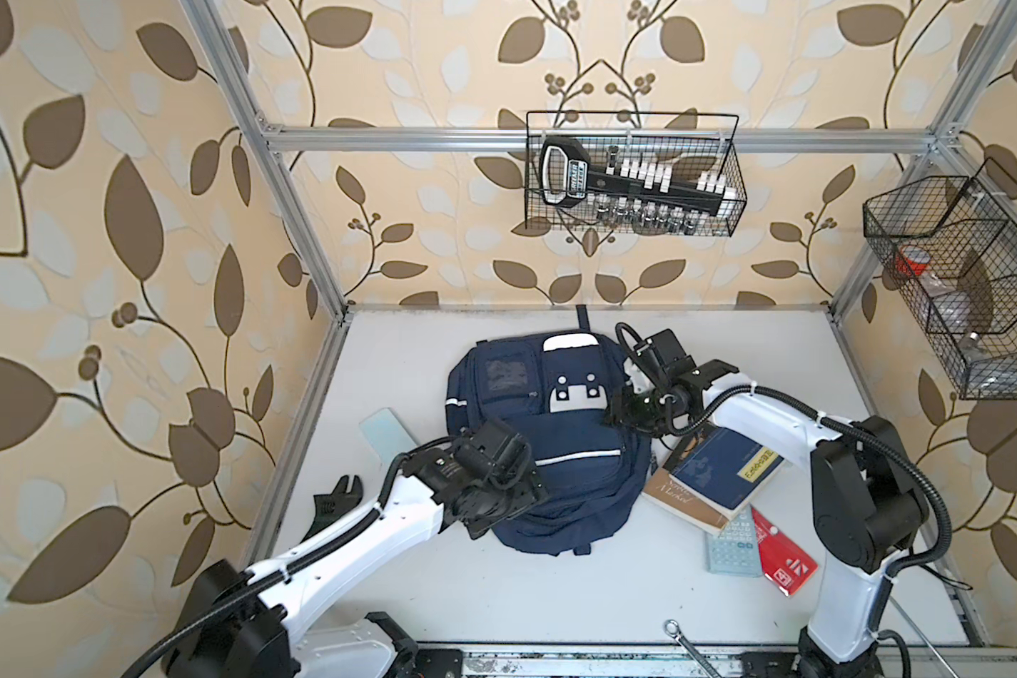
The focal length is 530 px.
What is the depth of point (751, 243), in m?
1.124
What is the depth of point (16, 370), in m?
0.544
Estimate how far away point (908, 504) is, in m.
0.513
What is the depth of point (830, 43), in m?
0.828
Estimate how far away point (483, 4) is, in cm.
79.2
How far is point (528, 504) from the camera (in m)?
0.725
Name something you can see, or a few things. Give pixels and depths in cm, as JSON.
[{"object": "brown cover book", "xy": [667, 494], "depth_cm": 91.1}, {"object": "black socket set holder", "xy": [638, 195], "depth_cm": 87.6}, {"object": "red object in basket", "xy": [911, 263], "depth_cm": 82.3}, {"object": "silver combination wrench", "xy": [672, 626], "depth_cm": 79.7}]
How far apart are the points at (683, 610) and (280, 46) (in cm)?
109.9
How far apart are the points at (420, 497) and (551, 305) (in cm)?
78.8
